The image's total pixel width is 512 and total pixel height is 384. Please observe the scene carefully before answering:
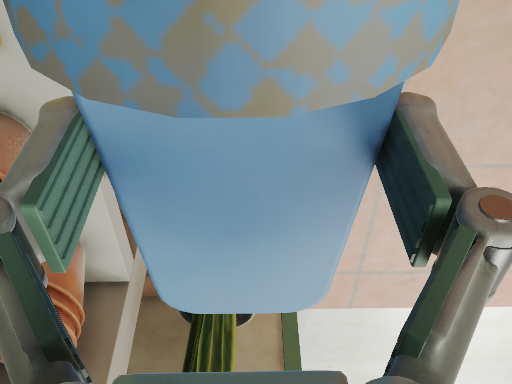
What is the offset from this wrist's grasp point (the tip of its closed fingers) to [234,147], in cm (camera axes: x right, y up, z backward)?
(-0.1, -0.3, 0.7)

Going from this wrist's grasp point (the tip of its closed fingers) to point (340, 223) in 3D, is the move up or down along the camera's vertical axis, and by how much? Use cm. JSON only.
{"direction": "down", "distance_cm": 2.6}

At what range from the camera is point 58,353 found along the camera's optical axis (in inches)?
3.09

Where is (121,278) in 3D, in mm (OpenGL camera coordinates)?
(-198, -127, -683)

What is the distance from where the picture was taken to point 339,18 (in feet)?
0.212

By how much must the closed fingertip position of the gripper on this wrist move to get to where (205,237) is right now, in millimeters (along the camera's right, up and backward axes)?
(-12, -30, -19)

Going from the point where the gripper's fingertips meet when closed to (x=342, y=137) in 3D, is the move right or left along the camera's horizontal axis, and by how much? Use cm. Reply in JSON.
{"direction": "right", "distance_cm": 2.8}

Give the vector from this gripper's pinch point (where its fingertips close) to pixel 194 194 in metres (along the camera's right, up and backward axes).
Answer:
(-0.014, -0.016, -0.005)

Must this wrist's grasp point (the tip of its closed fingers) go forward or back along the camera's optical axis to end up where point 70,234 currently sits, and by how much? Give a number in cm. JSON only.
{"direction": "back", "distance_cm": 1.8}

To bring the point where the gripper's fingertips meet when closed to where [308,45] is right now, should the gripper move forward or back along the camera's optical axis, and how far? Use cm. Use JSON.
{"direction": "back", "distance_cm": 7.0}

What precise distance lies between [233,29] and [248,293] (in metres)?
0.129

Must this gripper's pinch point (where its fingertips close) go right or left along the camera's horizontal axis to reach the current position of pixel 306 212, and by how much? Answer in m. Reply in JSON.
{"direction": "right", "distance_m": 0.021}

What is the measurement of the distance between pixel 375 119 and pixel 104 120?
72 millimetres

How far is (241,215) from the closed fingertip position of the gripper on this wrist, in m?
0.026

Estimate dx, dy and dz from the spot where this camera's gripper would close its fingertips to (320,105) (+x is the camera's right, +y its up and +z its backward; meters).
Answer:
(0.015, -0.002, 0.064)

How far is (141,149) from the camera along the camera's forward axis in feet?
0.421

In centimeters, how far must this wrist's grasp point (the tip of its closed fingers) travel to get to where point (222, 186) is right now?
1.5

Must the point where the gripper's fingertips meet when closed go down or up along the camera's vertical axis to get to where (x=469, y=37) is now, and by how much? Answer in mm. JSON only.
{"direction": "up", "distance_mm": 199}

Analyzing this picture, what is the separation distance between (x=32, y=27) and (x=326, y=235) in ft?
0.353

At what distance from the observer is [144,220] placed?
0.148 metres
